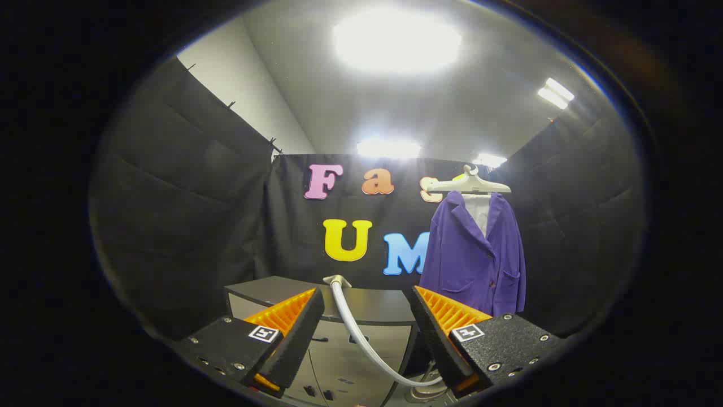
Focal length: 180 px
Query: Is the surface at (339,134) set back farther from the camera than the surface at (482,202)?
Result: yes
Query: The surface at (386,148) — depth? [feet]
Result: Roughly 10.5 feet.
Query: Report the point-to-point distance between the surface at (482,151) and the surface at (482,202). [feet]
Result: That's roughly 10.7 feet.
